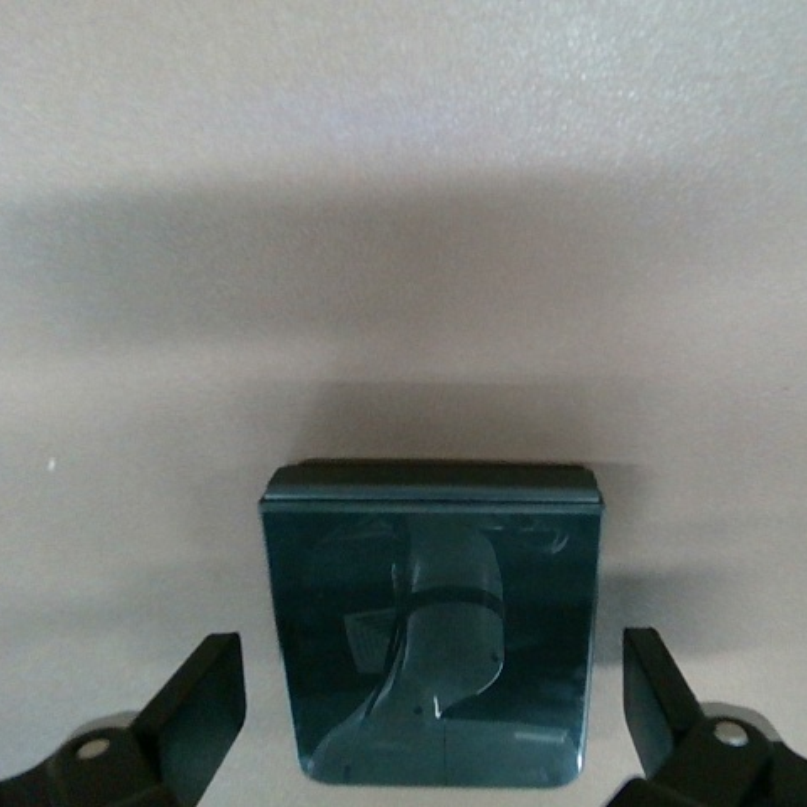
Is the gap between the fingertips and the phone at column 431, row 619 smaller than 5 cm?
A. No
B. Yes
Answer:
B
